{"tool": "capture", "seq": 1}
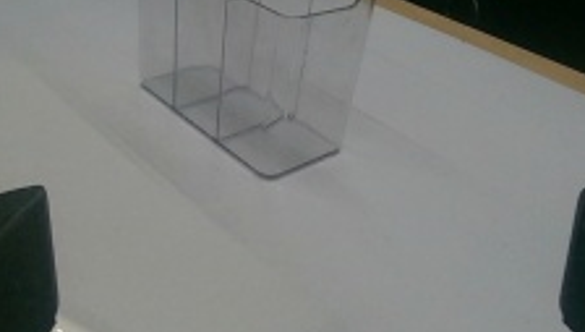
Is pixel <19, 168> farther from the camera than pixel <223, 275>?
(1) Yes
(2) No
(1) Yes
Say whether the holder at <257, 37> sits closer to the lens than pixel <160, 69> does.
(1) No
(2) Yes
(2) Yes
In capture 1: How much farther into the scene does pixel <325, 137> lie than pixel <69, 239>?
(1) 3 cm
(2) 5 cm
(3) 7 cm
(3) 7 cm
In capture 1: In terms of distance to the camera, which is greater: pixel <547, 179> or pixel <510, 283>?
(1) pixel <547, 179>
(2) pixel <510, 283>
(1) pixel <547, 179>
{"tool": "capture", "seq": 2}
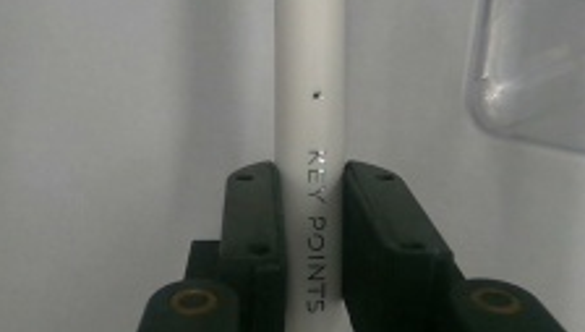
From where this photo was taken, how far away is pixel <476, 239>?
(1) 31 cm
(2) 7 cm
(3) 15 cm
(3) 15 cm
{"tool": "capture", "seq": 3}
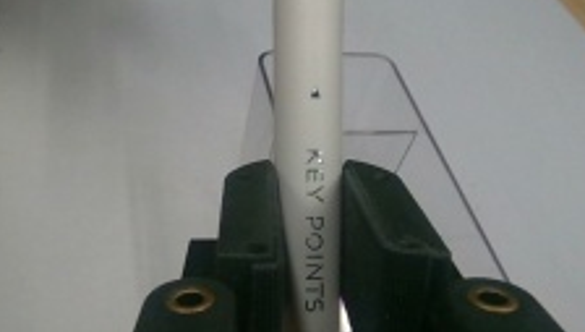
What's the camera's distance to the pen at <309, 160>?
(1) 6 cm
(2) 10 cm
(2) 10 cm
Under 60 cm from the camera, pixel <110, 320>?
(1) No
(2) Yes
(2) Yes
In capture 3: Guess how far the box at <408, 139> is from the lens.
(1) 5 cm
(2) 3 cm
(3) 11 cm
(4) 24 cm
(4) 24 cm
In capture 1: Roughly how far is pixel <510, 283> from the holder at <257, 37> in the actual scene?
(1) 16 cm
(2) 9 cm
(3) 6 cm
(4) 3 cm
(1) 16 cm
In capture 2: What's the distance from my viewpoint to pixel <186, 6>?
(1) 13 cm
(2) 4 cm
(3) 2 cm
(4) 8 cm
(1) 13 cm
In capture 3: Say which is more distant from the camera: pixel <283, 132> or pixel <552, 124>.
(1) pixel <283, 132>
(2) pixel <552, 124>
(2) pixel <552, 124>
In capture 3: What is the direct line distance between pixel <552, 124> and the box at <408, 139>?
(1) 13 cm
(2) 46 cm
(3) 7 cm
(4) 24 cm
(4) 24 cm
